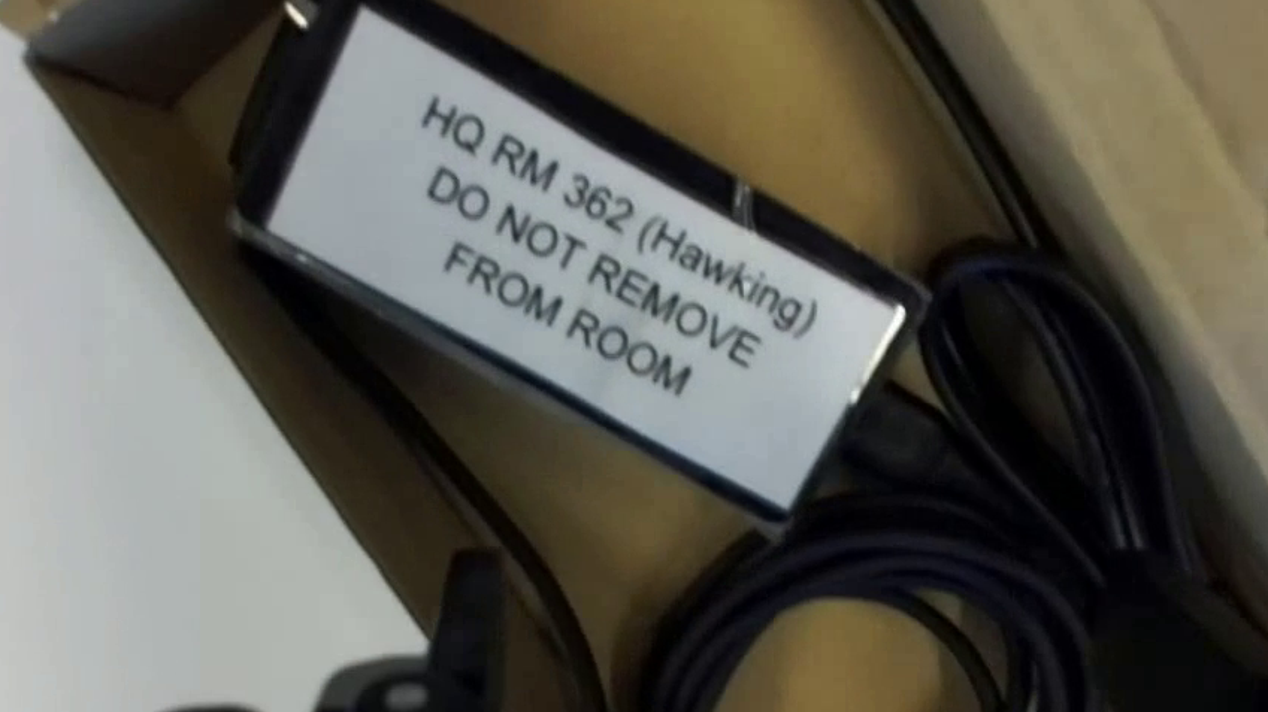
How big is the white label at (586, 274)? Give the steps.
Actual span ~ 9.2 cm
Edges: (311, 122), (842, 417)
Span in pixels = sqrt((842 - 311)**2 + (417 - 122)**2) = 607 px
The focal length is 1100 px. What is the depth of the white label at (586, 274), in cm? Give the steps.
Depth = focal length * actual span / span in pixels = 1100 * 9.2 / 607 = 16.7 cm
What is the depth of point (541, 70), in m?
0.160
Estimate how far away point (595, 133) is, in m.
0.161
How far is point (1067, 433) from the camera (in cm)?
20.2
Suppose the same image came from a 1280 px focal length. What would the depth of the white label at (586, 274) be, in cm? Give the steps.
Depth = focal length * actual span / span in pixels = 1280 * 9.2 / 607 = 19.4 cm
